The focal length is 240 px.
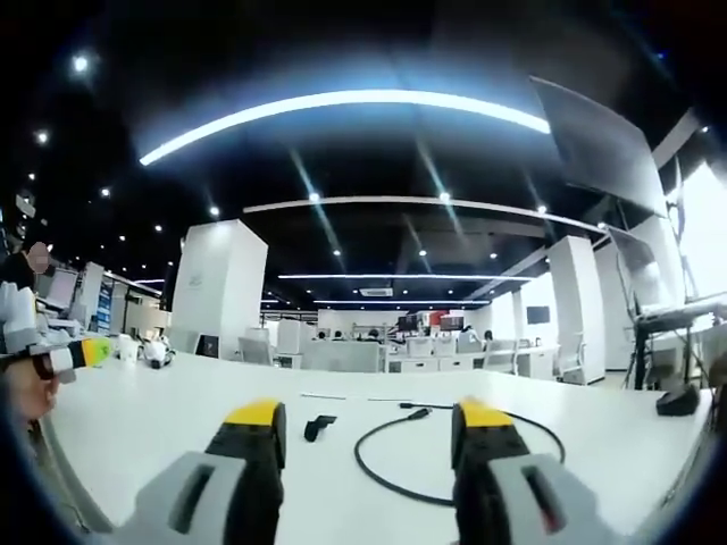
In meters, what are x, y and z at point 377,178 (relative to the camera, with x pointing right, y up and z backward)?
(0.141, 1.368, -2.791)

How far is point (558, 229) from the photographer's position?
3258 mm

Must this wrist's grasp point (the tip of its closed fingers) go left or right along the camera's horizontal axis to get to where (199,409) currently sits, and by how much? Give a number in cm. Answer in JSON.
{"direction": "left", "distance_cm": 31.9}

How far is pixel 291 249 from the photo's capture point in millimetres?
4522

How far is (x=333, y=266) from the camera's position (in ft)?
17.301

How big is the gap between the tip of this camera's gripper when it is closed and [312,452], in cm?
20.8

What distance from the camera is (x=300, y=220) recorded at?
3.635 meters

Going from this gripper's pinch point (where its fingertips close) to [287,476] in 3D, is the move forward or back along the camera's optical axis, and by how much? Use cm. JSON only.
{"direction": "forward", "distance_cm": 4.9}

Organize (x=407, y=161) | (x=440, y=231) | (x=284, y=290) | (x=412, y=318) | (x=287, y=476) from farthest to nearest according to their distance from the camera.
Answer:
(x=284, y=290) → (x=412, y=318) → (x=440, y=231) → (x=407, y=161) → (x=287, y=476)

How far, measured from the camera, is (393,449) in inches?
10.40

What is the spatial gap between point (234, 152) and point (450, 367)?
3.457 metres

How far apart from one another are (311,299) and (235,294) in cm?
275.4

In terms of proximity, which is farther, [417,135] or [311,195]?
[311,195]

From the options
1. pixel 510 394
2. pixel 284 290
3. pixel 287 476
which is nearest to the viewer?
pixel 287 476

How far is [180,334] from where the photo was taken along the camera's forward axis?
132.1 cm

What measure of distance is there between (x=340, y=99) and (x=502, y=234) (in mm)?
3611

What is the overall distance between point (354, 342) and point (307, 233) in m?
3.112

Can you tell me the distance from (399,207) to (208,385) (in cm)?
329.8

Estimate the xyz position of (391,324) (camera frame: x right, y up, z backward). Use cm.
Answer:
(57.9, -85.2, -553.9)

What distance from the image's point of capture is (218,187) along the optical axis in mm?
2677

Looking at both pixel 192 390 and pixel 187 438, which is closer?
pixel 187 438

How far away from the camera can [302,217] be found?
3566 millimetres

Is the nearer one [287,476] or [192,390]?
[287,476]

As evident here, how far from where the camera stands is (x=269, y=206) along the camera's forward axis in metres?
3.009

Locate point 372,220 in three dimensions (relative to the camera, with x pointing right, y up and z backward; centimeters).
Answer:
(8.5, 102.5, -357.5)

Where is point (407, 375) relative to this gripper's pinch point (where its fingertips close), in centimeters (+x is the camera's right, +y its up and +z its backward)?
(18.0, -35.7, -93.8)

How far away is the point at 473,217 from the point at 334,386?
348.7 cm
